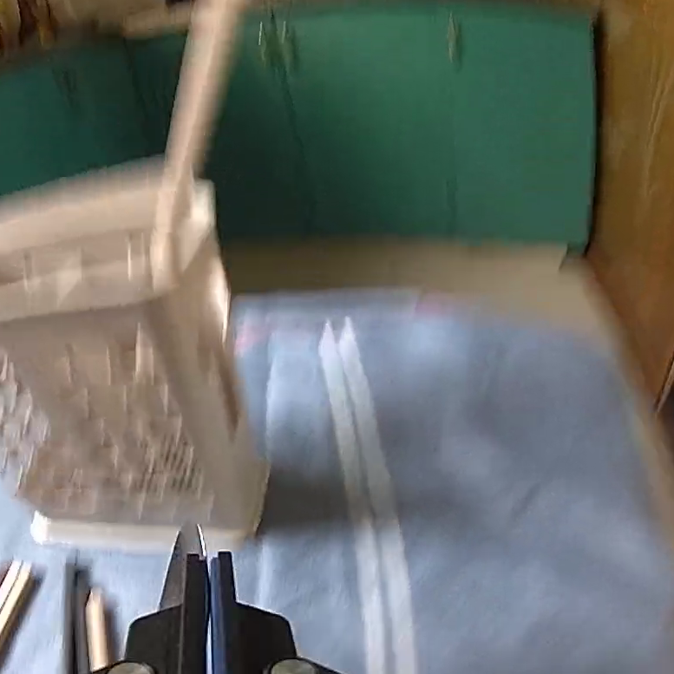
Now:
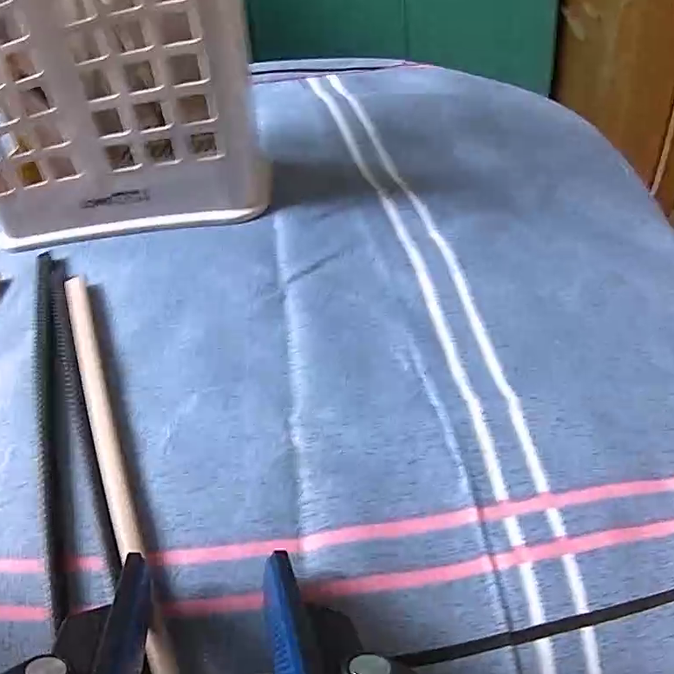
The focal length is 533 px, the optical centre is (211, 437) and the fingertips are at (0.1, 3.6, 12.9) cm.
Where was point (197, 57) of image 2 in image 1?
[176, 428]
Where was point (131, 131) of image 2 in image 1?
[127, 477]
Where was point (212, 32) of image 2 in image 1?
[189, 411]
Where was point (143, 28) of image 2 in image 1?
[126, 403]
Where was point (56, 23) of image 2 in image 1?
[55, 391]
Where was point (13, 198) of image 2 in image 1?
[36, 504]
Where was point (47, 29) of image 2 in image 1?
[47, 395]
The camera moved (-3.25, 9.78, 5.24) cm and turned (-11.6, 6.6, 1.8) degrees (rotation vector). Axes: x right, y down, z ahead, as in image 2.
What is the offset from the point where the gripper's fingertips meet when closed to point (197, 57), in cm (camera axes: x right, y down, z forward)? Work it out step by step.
Match in image 1: (176, 428)
Lens distortion: too large to triangulate
Depth by eye ~ 16.0 cm
Right of the camera ~ -0.5 cm
Down from the camera ~ -14.0 cm
From the fingertips = (right, down, depth) - fingertips = (-0.5, -14.0, 16.0) - (0.1, 3.6, 12.9) = (-0.6, -17.6, 3.1) cm
Is that point where the fingertips would close? no
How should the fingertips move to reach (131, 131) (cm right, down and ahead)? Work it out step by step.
Match in image 1: (127, 477)
Lens distortion: too large to triangulate
Depth by eye ~ 18.8 cm
Right of the camera ~ -3.3 cm
Down from the camera ~ -12.3 cm
From the fingertips = (right, down, depth) - fingertips = (-3.3, -12.3, 18.8) - (0.1, 3.6, 12.9) = (-3.4, -15.9, 5.9) cm
Is that point where the fingertips would close? no
